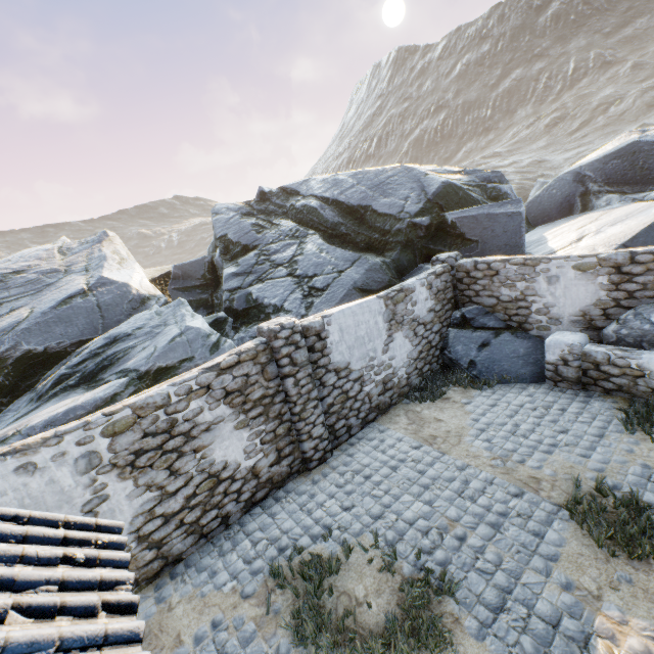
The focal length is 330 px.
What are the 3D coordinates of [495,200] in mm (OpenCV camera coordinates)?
(7414, -5566, 14422)

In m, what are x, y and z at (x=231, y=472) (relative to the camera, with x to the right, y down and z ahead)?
(-1.75, 2.67, 5.99)

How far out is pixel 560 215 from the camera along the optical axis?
14953 mm

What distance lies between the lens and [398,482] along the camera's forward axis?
242 inches

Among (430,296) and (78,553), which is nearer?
(78,553)

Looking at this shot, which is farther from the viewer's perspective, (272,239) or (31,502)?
(272,239)

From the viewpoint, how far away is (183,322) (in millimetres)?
10047

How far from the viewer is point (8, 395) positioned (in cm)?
1087

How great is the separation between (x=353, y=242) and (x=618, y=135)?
131 ft

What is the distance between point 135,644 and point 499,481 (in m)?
5.74

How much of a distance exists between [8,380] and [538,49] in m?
92.4

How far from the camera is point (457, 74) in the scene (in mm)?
73562

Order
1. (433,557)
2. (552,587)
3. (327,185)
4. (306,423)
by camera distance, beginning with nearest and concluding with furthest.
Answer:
(552,587)
(433,557)
(306,423)
(327,185)

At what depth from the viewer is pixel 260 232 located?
565 inches

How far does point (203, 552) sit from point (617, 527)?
20.5 ft

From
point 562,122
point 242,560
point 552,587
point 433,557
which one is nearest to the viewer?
point 552,587

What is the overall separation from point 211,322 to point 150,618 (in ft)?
27.3

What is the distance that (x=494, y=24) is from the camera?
71375 mm

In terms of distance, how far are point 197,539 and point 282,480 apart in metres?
1.76

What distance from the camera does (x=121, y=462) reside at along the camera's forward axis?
193 inches

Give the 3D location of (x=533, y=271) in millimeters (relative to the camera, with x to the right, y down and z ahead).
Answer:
(5142, -1384, 8125)

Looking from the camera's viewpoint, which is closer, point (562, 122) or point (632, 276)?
point (632, 276)

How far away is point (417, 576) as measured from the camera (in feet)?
14.8
